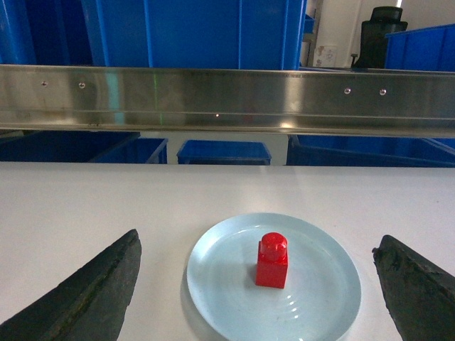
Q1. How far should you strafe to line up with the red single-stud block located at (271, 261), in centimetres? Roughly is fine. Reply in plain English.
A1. Roughly 3 cm right for the red single-stud block located at (271, 261).

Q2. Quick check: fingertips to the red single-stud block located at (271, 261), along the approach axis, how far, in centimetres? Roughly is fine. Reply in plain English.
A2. 13 cm or so.

